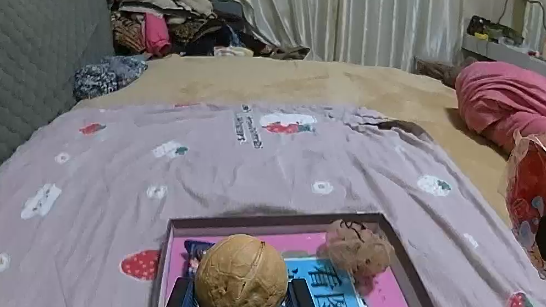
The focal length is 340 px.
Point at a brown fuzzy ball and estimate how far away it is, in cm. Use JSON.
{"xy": [356, 248], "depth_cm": 38.8}
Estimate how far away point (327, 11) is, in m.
2.268
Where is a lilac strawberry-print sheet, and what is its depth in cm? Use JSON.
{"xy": [58, 262], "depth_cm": 40.0}
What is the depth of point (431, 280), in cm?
38.6
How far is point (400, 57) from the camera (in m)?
2.491
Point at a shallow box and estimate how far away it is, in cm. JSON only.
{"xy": [411, 277], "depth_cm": 37.8}
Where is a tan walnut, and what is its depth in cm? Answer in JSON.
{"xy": [241, 282], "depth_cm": 10.8}
